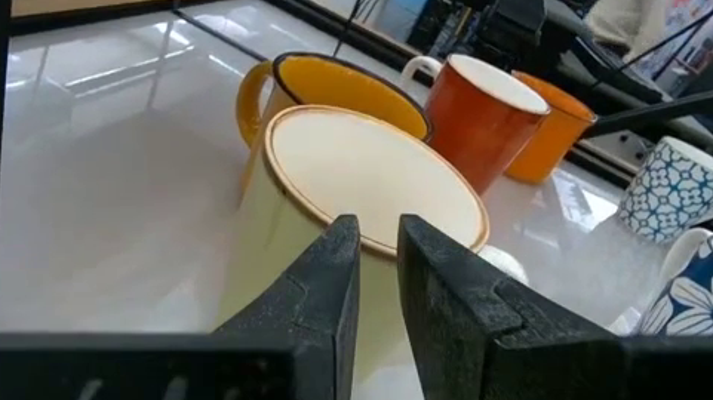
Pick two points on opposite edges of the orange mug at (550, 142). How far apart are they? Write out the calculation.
Physical size: about 11.4 cm
Edge pixels: (548, 175), (555, 86)
Apparent size = sqrt((555 - 548)^2 + (175 - 86)^2) = 89 px
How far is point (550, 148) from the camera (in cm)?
55.5
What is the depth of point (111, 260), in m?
0.257
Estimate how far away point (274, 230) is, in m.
0.169
